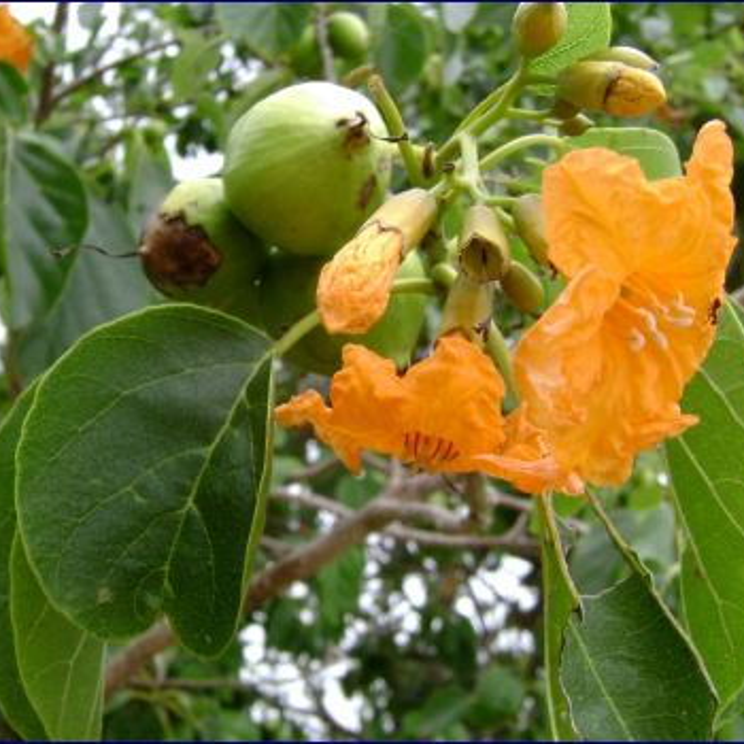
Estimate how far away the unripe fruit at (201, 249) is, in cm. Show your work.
Edge pixels: (211, 177), (211, 307)
Physical span ≈ 2.3 cm
Apparent span = 307 - 177 = 130 px
Focal length ≈ 1130 px
Distance from the camera = focal length · physical span / apparent span = 1130 · 2.3 / 130 = 20.0 cm
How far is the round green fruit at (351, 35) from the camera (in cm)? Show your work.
Edge pixels: (348, 11), (348, 60)
Physical span ≈ 2.1 cm
Apparent span = 60 - 11 = 49 px
Distance from the camera = focal length · physical span / apparent span = 1130 · 2.1 / 49 = 48.4 cm
